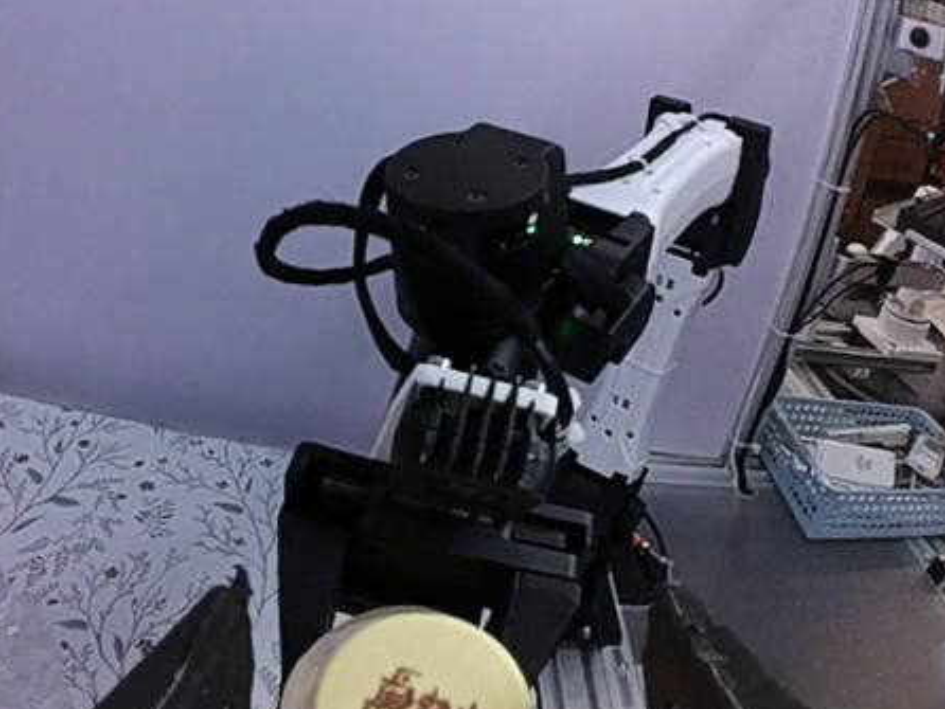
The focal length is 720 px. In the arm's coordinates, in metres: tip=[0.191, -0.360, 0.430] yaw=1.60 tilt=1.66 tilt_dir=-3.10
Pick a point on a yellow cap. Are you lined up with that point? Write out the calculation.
Yellow cap: at (422, 695)
Where the gripper would land if lowered vertically: (448, 622)
Error right in the picture ≈ -0.002 m
Error up in the picture ≈ -0.011 m
Picture right, in the arm's axes = (cos(yaw), sin(yaw)) = (cos(1.60), sin(1.60)) = (-0.029, 1.000)
Picture up, in the arm's axes = (-sin(yaw), cos(yaw)) = (-1.000, -0.029)
Move = error right * picture right + error up * picture up = -0.002 * (-0.029, 1.000) + (-0.011) * (-1.000, -0.029) = (0.011, -0.002) m
New position = tip + move = (0.191, -0.360) + (0.011, -0.002) = (0.202, -0.362) m
Length of the move = sqrt(0.011^2 + (-0.002)^2) = 0.011 m
Lined up (within 0.02 m)? 0.011 < 0.02, so yes
